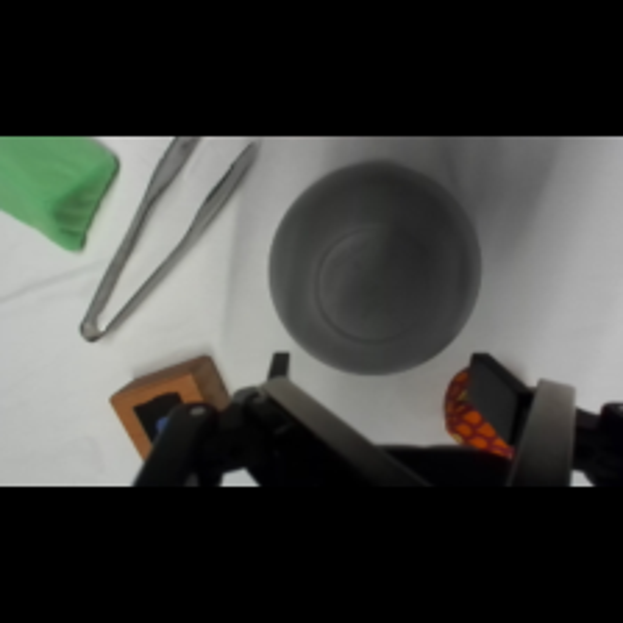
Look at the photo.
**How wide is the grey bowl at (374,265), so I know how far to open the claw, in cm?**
14.8 cm

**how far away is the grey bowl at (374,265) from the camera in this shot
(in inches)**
8.9 in

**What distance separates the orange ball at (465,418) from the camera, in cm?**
26.5 cm

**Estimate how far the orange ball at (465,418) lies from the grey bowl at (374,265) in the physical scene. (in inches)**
5.7 in

